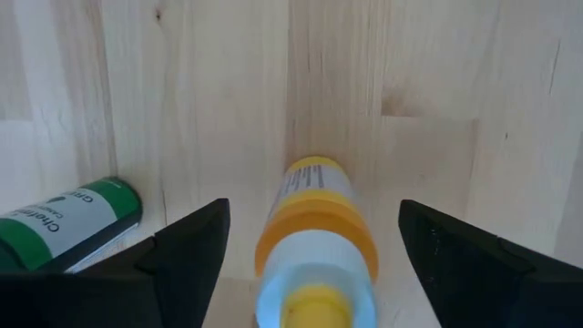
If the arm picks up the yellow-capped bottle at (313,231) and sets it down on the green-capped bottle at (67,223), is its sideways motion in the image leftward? Yes.
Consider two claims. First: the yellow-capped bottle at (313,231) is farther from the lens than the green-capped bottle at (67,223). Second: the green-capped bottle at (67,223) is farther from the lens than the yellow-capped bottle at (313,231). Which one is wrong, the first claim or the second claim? The first claim.
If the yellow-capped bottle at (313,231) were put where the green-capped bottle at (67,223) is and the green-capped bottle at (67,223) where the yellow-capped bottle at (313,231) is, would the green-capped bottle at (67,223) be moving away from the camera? No.
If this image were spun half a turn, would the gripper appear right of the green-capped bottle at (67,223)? No.
